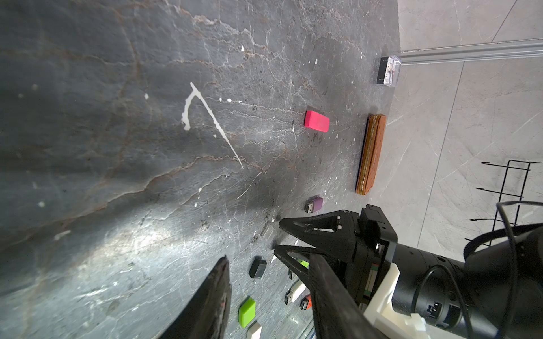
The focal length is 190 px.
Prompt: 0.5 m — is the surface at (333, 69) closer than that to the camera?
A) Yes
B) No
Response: A

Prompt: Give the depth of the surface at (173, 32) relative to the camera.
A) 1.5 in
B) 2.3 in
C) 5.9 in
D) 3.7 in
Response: D

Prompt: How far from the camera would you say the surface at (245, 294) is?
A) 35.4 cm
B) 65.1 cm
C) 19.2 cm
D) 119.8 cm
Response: C

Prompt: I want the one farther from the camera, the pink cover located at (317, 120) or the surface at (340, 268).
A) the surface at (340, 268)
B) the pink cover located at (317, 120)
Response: B

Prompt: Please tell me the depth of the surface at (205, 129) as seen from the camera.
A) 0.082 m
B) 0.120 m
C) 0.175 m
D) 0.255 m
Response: B

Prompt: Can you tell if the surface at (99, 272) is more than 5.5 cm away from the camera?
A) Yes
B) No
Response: A

